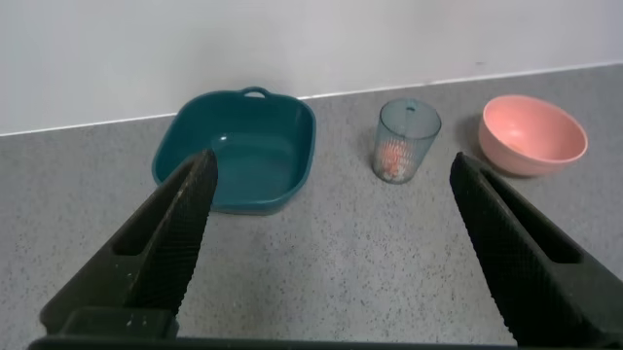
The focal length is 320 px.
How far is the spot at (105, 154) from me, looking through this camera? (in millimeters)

527 mm

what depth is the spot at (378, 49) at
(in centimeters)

58 cm

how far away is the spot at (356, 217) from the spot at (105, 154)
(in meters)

0.43 m

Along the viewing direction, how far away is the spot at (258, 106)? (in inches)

20 in

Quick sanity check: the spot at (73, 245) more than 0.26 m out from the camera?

Yes

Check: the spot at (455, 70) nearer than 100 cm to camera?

Yes

